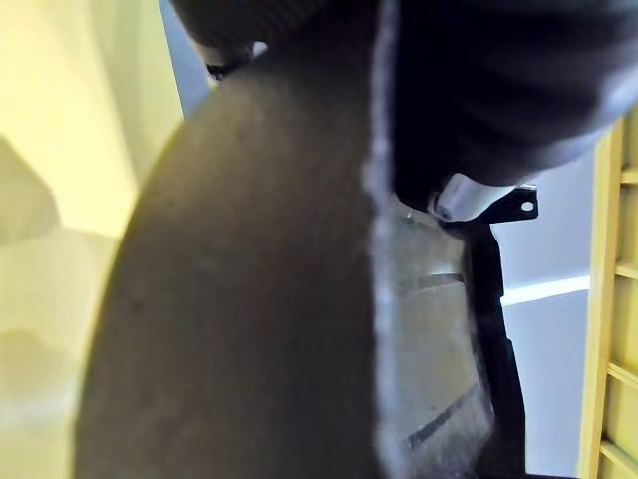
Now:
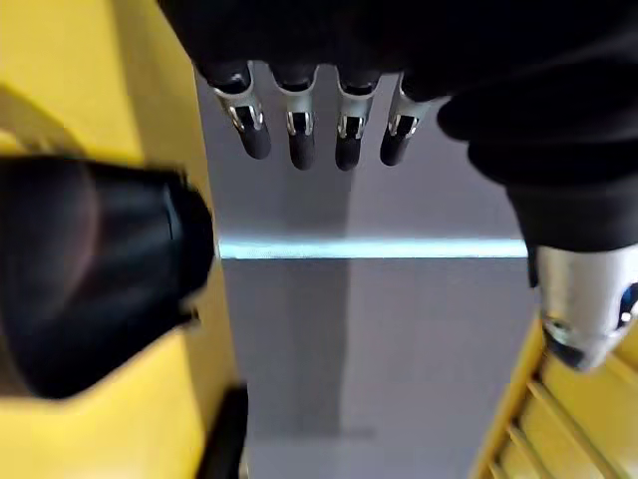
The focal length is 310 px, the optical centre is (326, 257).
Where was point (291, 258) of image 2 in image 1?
hidden
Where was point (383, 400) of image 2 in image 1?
out of view
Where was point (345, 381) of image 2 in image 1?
out of view
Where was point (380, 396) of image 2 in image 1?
out of view
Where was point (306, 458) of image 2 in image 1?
out of view
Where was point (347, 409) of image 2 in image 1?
out of view
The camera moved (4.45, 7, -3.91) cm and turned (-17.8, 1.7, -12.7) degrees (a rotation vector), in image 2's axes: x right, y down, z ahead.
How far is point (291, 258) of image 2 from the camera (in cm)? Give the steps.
In image 1: hidden, so can't triangulate
Depth ≈ 77.3 cm
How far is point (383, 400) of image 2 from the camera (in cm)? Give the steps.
In image 1: out of view, so can't triangulate
Depth ≈ 108.0 cm
